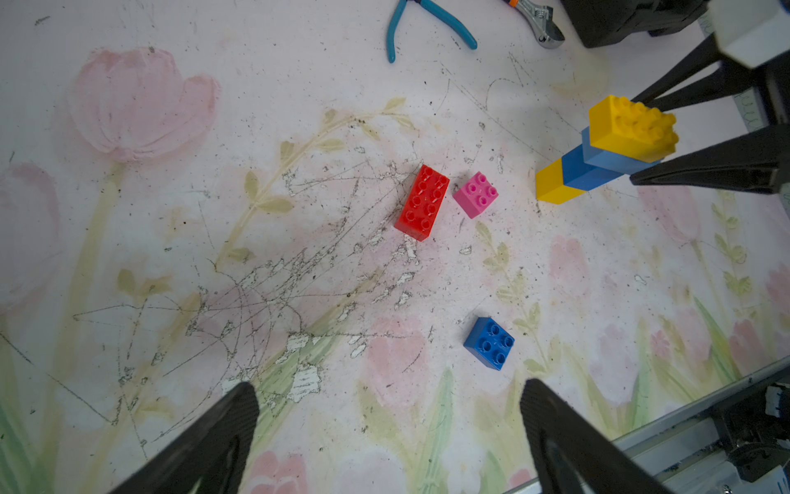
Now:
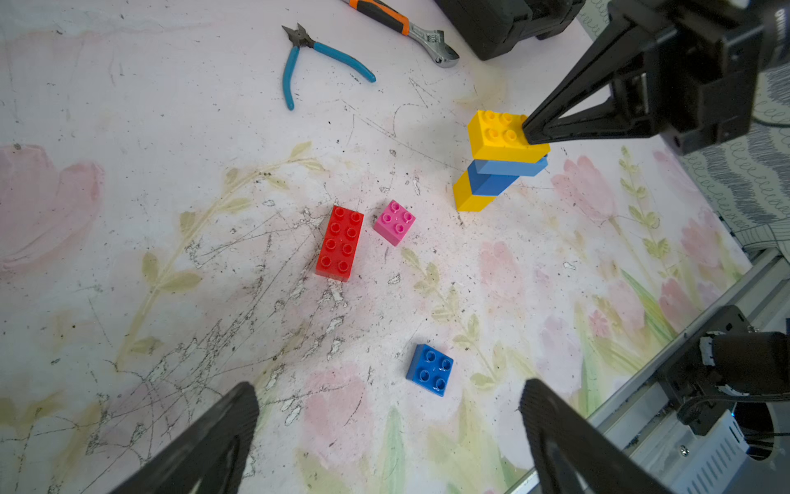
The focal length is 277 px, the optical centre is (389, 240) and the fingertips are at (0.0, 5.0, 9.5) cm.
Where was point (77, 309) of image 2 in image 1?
[188, 208]
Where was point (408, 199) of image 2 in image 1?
[490, 175]
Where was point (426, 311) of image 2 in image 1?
[491, 288]
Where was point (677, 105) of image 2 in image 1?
out of view
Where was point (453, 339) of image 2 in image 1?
[513, 321]
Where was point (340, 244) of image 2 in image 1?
[424, 203]
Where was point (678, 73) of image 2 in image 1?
out of view
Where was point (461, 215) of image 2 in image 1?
[540, 204]
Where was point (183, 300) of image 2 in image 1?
[276, 222]
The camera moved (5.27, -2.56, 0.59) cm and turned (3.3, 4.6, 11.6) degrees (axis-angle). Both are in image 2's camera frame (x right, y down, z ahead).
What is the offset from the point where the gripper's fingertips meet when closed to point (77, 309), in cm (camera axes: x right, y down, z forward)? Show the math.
In image 1: (188, 208)
Lens distortion: small
Without the rotation = (188, 208) rotated by (-3.3, -4.6, -11.6) degrees = (151, 268)
Disparity in x = 151 − 77 = 74 px
Pixels from centre = 151 − 389 = -238 px
Depth = (focal length × move right − pixels from centre × move ahead) ÷ disparity = (277 × 5.27 − (-238) × 0.59) ÷ 74 = (1459.79 − (-140.42)) ÷ 74 = 1600.21 ÷ 74 = 21.6 cm
Right of the camera ≈ -24.4 cm
Down from the camera ≈ 5.1 cm
Offset = (right, down, depth) − fingertips = (-24.4, 5.1, 21.6) − (0.0, 5.0, 9.5) = (-24.4, 0.1, 12.1) cm
Between the fingers? no
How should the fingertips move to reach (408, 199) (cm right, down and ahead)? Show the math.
In image 1: (490, 175)
Lens distortion: small
Without the rotation = (490, 175) rotated by (-3.3, -4.6, -11.6) degrees = (452, 177)
Disparity in x = 452 − 408 = 44 px
Pixels from centre = 452 − 389 = 63 px
Depth = (focal length × move right − pixels from centre × move ahead) ÷ disparity = (277 × 5.27 − 63 × 0.59) ÷ 44 = (1459.79 − 37.17) ÷ 44 = 1422.62 ÷ 44 = 32.3 cm
Right of the camera ≈ 2.3 cm
Down from the camera ≈ -4.5 cm
Offset = (right, down, depth) − fingertips = (2.3, -4.5, 32.3) − (0.0, 5.0, 9.5) = (2.3, -9.5, 22.8) cm
Between the fingers? no
